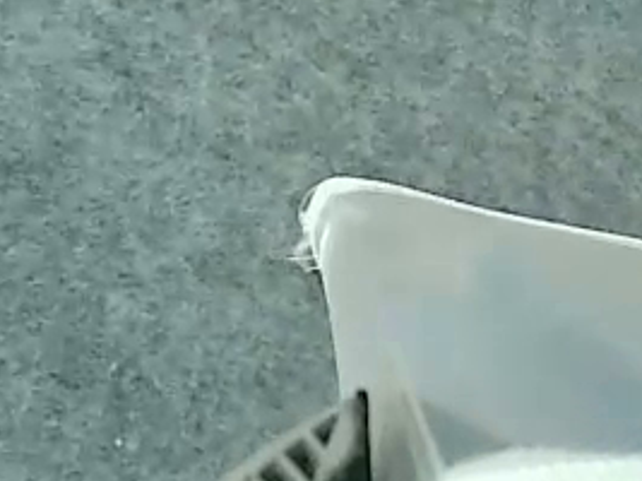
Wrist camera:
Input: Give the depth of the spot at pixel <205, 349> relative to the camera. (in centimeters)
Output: roughly 29.6 cm
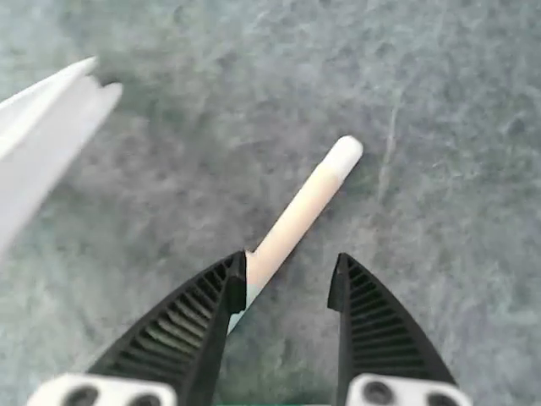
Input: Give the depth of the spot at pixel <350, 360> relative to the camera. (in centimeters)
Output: roughly 8.6 cm
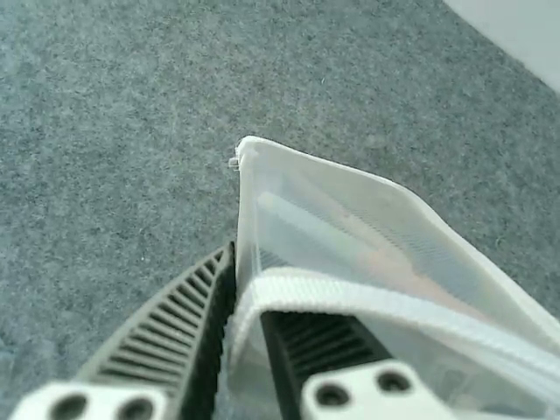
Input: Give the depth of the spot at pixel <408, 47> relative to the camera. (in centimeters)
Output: roughly 39.1 cm
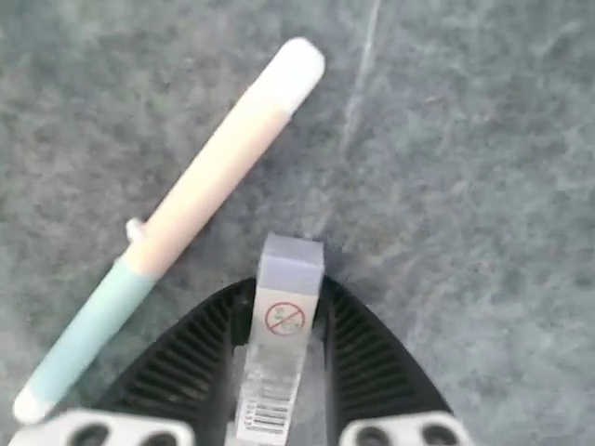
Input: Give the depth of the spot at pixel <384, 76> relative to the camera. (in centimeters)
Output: roughly 10.4 cm
